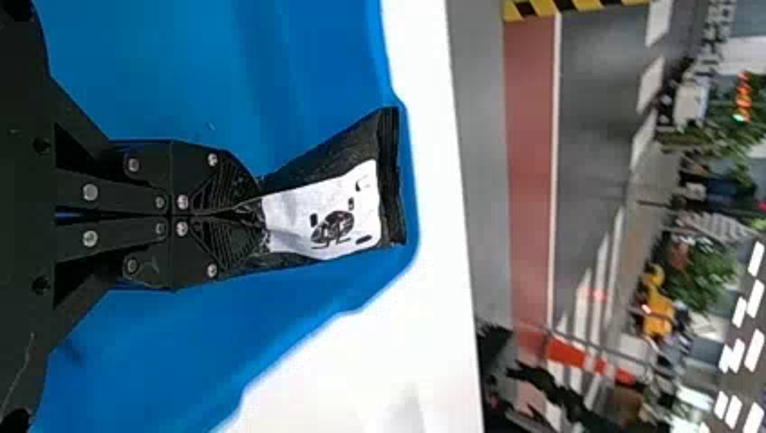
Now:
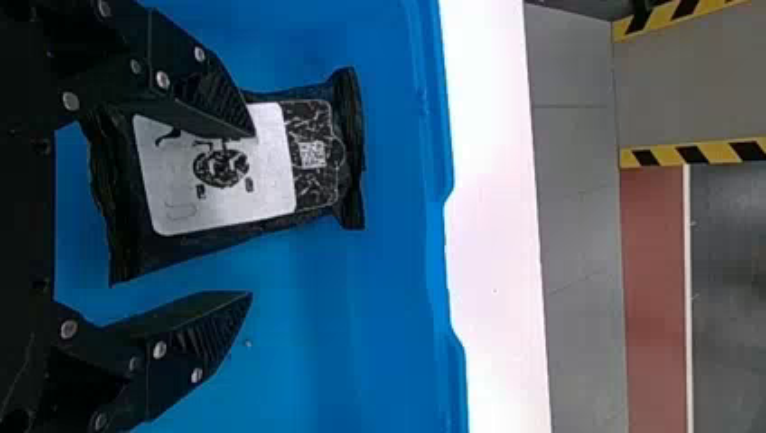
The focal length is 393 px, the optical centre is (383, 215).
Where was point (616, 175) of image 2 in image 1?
[501, 31]
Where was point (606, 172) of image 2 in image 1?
[491, 27]
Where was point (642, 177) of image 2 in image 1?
[522, 32]
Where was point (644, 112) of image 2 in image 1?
out of view
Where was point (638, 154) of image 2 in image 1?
[519, 5]
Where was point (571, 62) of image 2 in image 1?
out of view
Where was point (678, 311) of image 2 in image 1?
[548, 155]
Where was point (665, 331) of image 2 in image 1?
[538, 173]
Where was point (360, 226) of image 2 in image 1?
moved
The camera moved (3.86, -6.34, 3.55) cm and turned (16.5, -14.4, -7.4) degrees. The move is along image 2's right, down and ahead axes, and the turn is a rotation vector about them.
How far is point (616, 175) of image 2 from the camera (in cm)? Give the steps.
Same point in image 1: (501, 31)
Lens distortion: small
Without the rotation = (501, 31) rotated by (-16.5, 14.4, 7.4) degrees = (621, 166)
Parallax in y = 166 − 175 = -9 px, too small to triangulate
Depth ≈ 198.4 cm
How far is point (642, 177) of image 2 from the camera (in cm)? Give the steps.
Same point in image 1: (522, 32)
Lens distortion: small
Without the rotation = (522, 32) rotated by (-16.5, 14.4, 7.4) degrees = (646, 168)
Parallax in y = 168 − 177 = -9 px, too small to triangulate
Depth ≈ 217.7 cm
